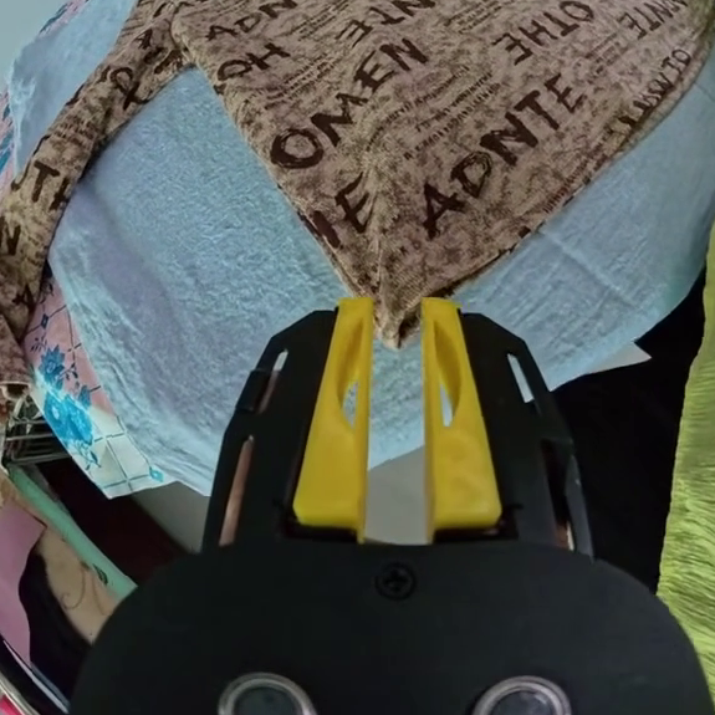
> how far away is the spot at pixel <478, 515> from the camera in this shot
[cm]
About 6.4 cm
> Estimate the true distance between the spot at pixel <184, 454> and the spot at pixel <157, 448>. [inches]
About 1.0 in
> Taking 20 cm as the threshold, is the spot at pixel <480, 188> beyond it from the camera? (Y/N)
Y
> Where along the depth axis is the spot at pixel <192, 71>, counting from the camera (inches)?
About 12.0 in
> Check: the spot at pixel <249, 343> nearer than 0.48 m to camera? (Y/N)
Y
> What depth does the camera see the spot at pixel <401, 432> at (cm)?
About 24.8 cm
